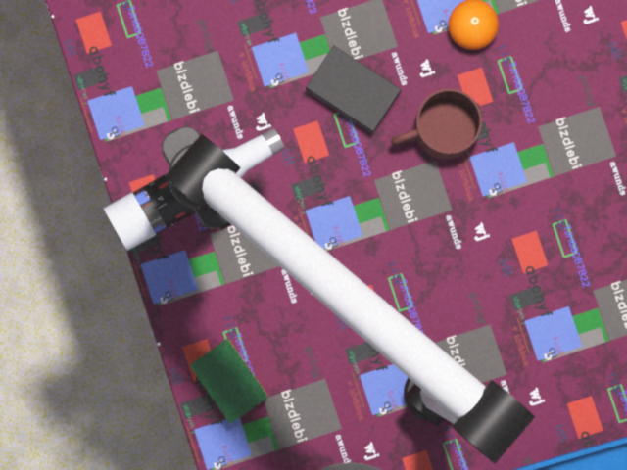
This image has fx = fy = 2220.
The sponge near (228,381) to point (257,403), how far? Answer: 5 cm
Tell me how far into the scene the sponge near (228,381) sits, measured from the camera. Answer: 292 cm
Looking at this photo, what's the depth of the box near (353,89)? Answer: 294 cm
Where along the depth axis is the mug near (445,124), counting from the camera? Answer: 297 cm
